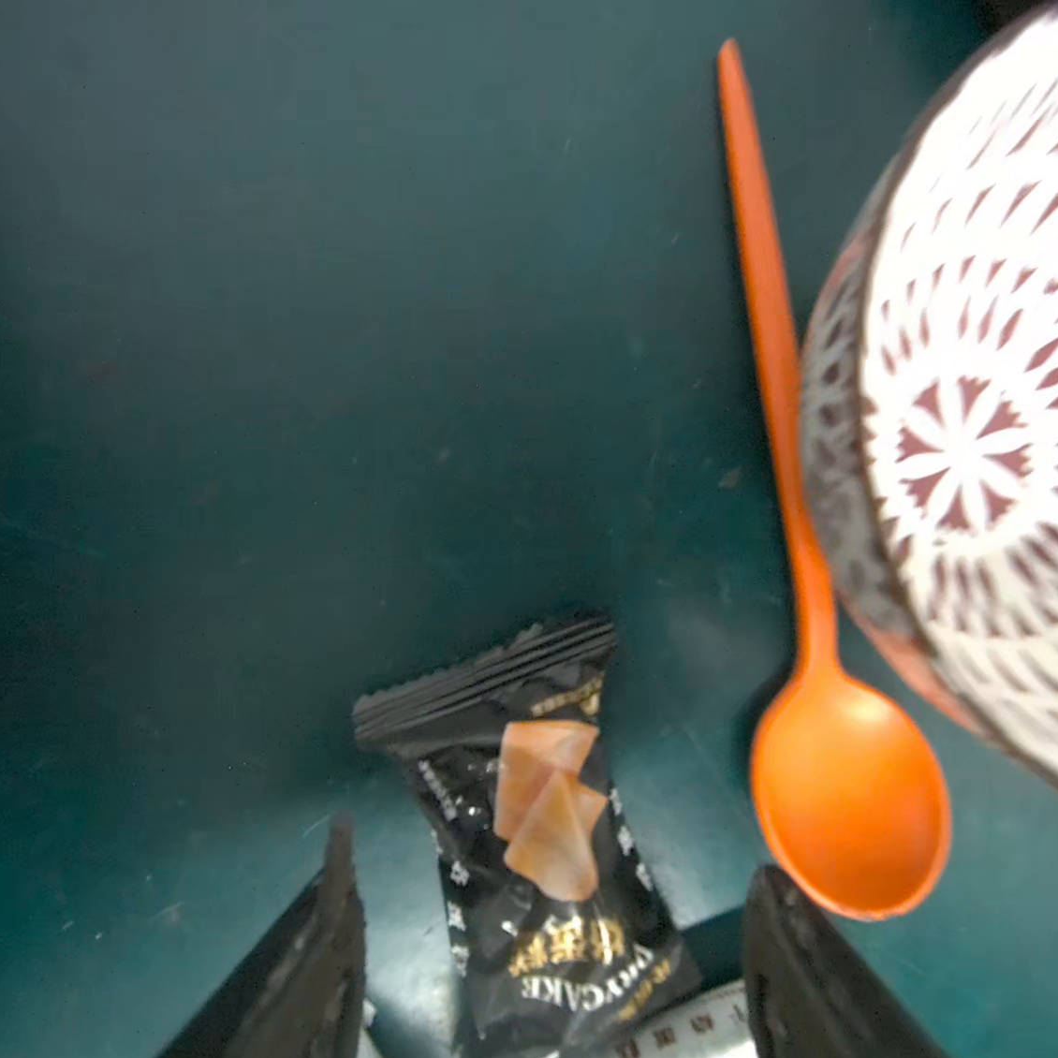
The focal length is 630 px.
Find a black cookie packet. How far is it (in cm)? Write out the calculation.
Pixel: (542, 858)
Edge pixels: (478, 657), (581, 1047)
Apparent size = √((581 − 478)² + (1047 − 657)²) = 403 px
Real size ≈ 7.6 cm
Distance from the camera = focal length × real size ÷ apparent size = 630 × 7.6 ÷ 403 = 11.9 cm
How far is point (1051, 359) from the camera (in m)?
0.130
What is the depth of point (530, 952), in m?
0.122
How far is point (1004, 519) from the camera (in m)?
0.137
